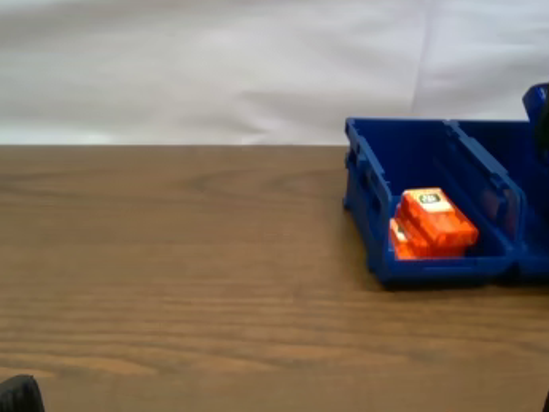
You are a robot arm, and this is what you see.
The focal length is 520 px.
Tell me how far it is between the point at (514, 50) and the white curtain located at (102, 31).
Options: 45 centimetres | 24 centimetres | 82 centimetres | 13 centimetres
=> 45 centimetres
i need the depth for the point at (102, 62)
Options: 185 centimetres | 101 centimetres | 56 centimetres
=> 56 centimetres
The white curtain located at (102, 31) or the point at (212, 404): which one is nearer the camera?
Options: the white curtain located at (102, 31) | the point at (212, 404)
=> the point at (212, 404)
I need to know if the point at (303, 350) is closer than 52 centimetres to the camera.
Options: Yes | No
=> Yes
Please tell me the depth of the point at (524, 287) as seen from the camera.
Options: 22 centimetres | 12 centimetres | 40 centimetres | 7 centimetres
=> 40 centimetres
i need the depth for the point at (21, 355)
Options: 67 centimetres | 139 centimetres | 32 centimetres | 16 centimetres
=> 32 centimetres
